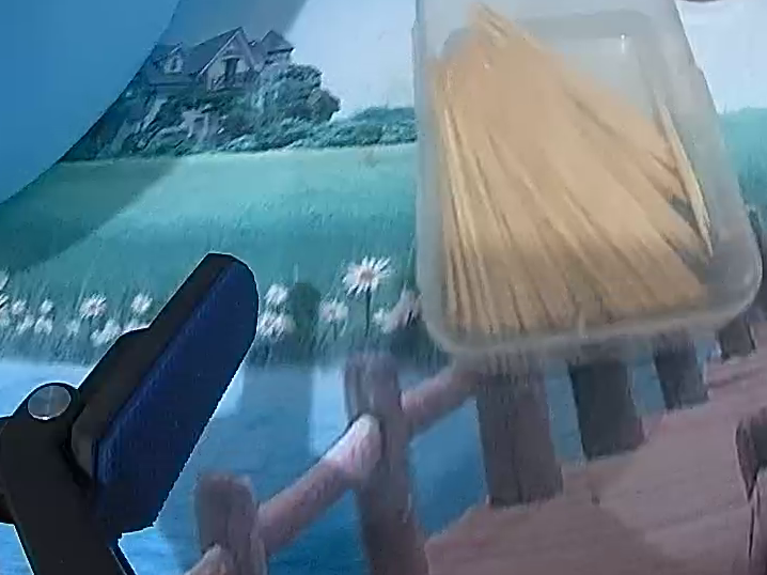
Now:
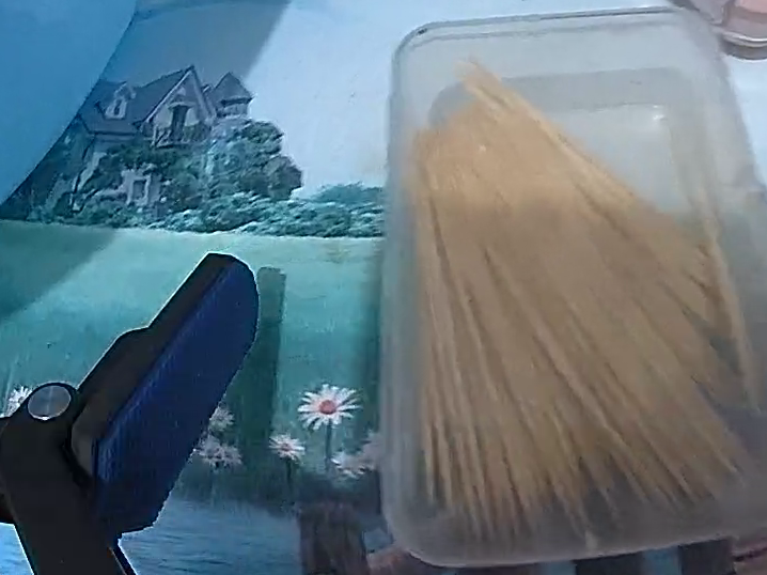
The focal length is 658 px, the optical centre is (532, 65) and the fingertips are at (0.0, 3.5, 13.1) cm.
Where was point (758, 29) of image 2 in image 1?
out of view
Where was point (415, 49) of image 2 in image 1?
out of view
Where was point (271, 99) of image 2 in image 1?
[309, 46]
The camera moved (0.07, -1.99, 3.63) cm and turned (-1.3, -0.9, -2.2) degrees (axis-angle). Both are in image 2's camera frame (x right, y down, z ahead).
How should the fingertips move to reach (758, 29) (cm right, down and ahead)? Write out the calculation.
Same point in image 1: out of view, so can't triangulate
Depth: about 14.2 cm
Right of the camera: about 5.1 cm
Down from the camera: about -0.8 cm
Offset = (right, down, depth) - fingertips = (5.1, -0.8, 14.2) - (0.0, 3.5, 13.1) = (5.1, -4.3, 1.1) cm
Between the fingers? no
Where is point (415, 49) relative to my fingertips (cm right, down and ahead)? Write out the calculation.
Same point in image 1: out of view, so can't triangulate
Depth: about 15.2 cm
Right of the camera = (x - centre x) * depth / focal length = (415 - 532) * 15.2 / 658 = -2.7 cm
Down from the camera = (y - centre y) * depth / focal length = (49 - 65) * 15.2 / 658 = -0.4 cm
Offset = (right, down, depth) - fingertips = (-2.7, -0.4, 15.2) - (0.0, 3.5, 13.1) = (-2.7, -3.9, 2.1) cm
Between the fingers? no
